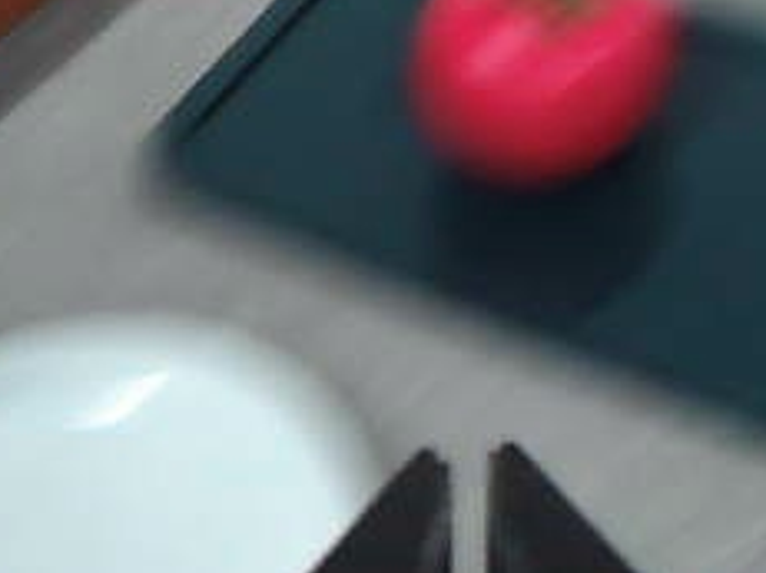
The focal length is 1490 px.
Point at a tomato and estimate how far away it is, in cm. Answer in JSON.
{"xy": [548, 41], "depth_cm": 46.1}
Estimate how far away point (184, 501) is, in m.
0.427
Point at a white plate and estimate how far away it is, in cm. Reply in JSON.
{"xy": [48, 538], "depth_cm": 42.3}
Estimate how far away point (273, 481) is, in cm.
42.8
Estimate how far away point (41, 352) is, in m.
0.456
